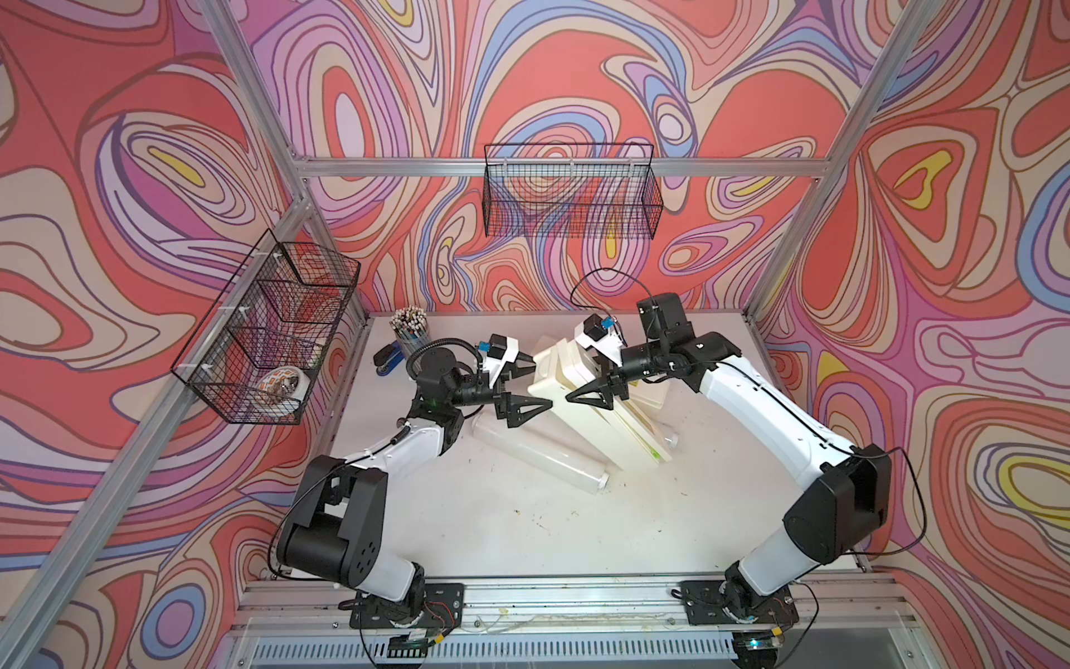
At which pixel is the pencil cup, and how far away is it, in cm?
(409, 325), 95.0 cm
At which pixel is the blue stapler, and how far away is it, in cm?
(388, 356), 107.3 cm
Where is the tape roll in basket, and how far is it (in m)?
(289, 382), 0.743 m
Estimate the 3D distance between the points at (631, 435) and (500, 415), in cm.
25.1
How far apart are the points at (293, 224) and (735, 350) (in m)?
0.90
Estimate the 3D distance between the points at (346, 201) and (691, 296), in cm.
97.9
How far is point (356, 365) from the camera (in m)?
1.13
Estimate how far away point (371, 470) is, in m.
0.48
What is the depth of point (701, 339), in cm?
62.1
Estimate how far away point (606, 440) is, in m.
0.78
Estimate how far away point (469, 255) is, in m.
1.12
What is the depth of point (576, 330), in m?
0.66
